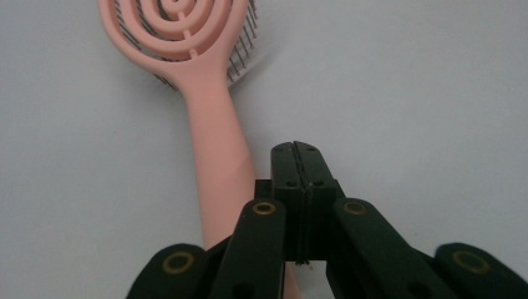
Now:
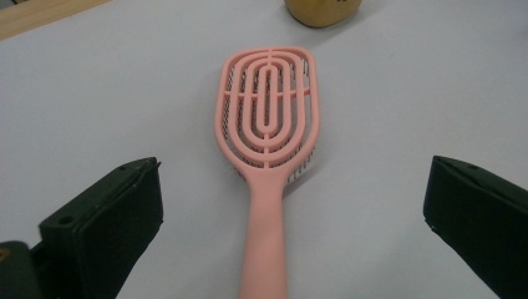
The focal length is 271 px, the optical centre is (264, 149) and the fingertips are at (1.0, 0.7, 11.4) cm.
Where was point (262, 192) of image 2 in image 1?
[199, 91]
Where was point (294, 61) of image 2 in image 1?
out of view
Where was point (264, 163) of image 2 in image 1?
[190, 52]
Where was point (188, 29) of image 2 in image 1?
out of view
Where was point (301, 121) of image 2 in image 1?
out of view
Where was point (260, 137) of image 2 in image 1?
[173, 19]
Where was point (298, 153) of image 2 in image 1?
[228, 21]
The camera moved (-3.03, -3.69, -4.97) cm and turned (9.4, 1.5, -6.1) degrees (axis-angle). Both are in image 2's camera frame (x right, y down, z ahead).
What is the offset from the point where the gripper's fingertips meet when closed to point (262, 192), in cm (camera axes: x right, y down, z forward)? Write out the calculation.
Same point in image 1: (199, 91)
Lens distortion: small
With the camera's turn undone = (199, 91) rotated by (-9.4, -1.5, 6.1) degrees = (197, 129)
Disparity in x = 197 - 262 = -65 px
Pixels from centre = 197 - 264 = -67 px
Depth = (focal length × move right - pixels from centre × move ahead) / disparity = (271 × (-3.03) - (-67) × (-4.97)) / (-65) = (-821.13 - 332.99) / (-65) = -1154.12 / (-65) = 17.8 cm
Right of the camera = (x - centre x) × depth / focal length = (262 - 264) × 17.8 / 271 = -0.1 cm
Down from the camera = (y - centre y) × depth / focal length = (192 - 149) × 17.8 / 271 = 2.8 cm
Offset = (right, down, depth) - fingertips = (-0.1, 2.8, 17.8) - (1.0, 0.7, 11.4) = (-1.1, 2.1, 6.4) cm
Between the fingers? no
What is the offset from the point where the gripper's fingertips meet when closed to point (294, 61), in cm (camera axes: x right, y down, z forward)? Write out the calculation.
Same point in image 1: out of view, so can't triangulate
Depth by eye ≈ 20.8 cm
Right of the camera = (x - centre x) × depth / focal length = (294 - 264) × 20.8 / 271 = 2.3 cm
Down from the camera = (y - centre y) × depth / focal length = (61 - 149) × 20.8 / 271 = -6.8 cm
Offset = (right, down, depth) - fingertips = (2.3, -6.8, 20.8) - (1.0, 0.7, 11.4) = (1.3, -7.5, 9.4) cm
Between the fingers? no
